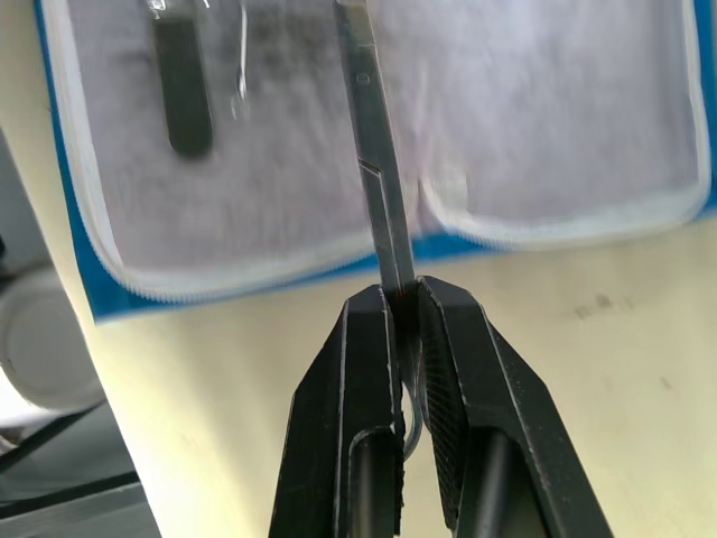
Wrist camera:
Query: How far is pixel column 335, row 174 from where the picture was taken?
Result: 129 mm.
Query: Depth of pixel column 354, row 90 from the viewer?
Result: 125 mm.
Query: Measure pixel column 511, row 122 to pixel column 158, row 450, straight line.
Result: 155 mm.
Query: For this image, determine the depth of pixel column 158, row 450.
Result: 145 mm.
